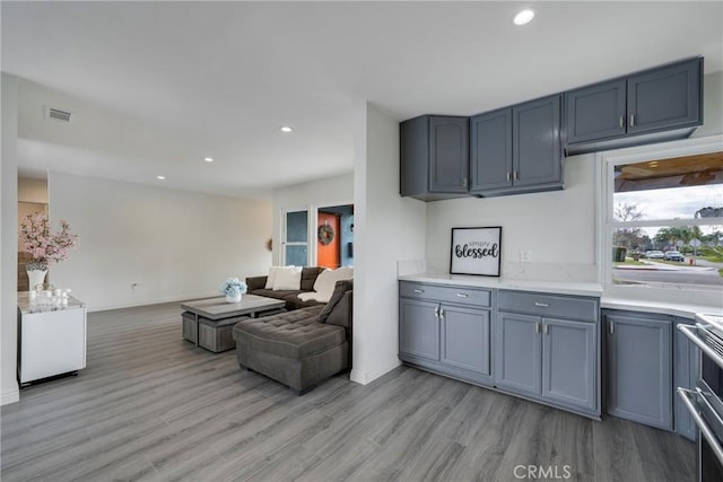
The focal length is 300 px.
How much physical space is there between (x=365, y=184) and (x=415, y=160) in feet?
2.18

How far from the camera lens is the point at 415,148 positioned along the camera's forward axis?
10.1ft

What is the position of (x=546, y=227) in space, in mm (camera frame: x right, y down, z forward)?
(1750, -128, 2855)

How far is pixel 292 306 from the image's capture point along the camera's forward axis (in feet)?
15.1

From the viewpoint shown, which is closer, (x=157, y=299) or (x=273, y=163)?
(x=273, y=163)

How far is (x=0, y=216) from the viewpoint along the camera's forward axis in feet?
7.43

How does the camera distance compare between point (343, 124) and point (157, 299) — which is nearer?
point (343, 124)

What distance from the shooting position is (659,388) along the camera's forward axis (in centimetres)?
200

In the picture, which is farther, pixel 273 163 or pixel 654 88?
pixel 273 163

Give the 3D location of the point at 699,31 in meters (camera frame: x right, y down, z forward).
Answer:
(2.03, -1.26, 1.81)

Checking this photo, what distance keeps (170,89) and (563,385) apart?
3888 millimetres

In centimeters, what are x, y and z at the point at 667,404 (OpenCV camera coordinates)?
(201, 108, 198)

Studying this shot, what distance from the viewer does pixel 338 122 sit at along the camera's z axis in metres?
3.21

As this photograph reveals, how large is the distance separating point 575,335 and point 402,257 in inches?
63.1

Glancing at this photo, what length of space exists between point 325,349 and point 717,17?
3.37m

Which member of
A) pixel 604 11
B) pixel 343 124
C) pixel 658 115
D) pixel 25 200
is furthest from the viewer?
pixel 25 200

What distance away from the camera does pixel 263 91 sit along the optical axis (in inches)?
102

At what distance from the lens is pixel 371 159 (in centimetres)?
281

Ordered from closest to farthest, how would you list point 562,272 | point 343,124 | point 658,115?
point 658,115 → point 562,272 → point 343,124

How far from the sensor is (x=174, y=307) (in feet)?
19.9

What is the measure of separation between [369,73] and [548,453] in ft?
9.21

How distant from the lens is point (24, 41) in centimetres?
193

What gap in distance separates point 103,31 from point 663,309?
13.0 feet
